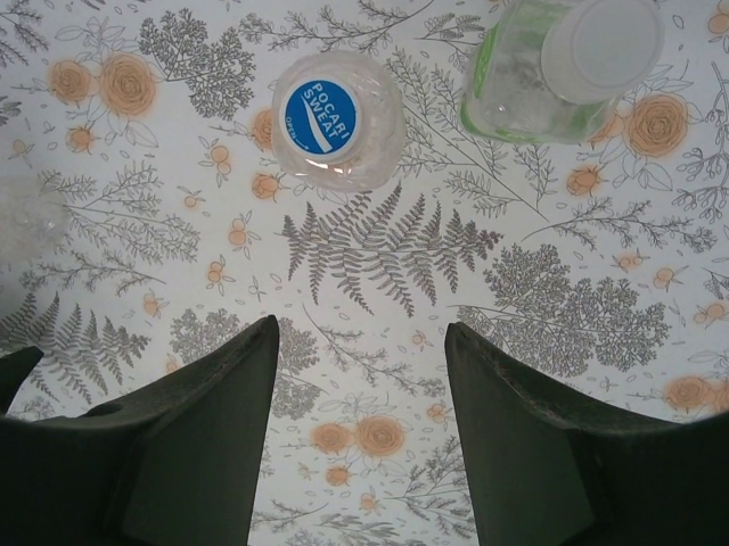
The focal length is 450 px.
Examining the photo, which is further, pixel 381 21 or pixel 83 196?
pixel 83 196

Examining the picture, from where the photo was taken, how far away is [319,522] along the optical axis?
40.1cm

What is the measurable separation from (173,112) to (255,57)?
2.76 inches

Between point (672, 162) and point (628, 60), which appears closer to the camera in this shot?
point (628, 60)

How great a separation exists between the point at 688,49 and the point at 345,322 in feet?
0.95

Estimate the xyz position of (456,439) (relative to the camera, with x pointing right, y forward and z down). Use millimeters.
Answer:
(73, 367, 139)

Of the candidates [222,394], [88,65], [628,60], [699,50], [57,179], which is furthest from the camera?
[57,179]

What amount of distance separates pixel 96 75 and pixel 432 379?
331 mm

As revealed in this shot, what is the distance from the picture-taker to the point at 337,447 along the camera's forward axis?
37.8 cm

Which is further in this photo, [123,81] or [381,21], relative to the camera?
[123,81]

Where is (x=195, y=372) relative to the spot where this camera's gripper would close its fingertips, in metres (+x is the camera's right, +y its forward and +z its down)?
(-0.035, -0.054, 0.003)

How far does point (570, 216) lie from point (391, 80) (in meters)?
0.15

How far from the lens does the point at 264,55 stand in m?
0.30

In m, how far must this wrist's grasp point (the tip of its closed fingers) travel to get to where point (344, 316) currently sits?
0.20

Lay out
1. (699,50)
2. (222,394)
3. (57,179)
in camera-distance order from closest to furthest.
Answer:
(222,394)
(699,50)
(57,179)

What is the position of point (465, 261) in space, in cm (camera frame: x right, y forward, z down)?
(7.2, 32.6, -0.7)

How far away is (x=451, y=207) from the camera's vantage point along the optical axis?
316 millimetres

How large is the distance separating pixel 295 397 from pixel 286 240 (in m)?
0.13

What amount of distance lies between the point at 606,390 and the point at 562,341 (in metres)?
0.06

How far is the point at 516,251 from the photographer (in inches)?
12.64

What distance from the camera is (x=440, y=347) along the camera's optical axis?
346 millimetres

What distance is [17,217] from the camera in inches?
13.51

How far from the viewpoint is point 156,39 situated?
30.0 centimetres

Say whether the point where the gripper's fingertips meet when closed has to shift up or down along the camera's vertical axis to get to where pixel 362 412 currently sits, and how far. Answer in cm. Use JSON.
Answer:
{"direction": "down", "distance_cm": 9.7}

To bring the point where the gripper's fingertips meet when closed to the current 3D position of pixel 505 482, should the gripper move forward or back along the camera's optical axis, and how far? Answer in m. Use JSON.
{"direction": "back", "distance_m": 0.064}

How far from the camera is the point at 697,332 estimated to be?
1.074 feet

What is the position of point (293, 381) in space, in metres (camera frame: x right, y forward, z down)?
(-0.060, 0.364, 0.090)
